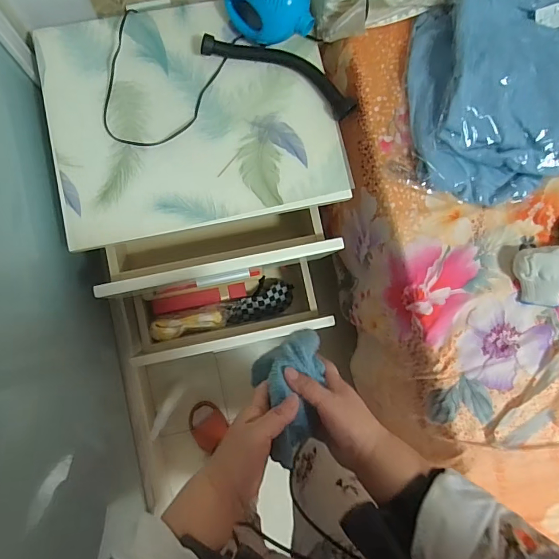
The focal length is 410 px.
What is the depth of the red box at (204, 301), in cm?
98.1
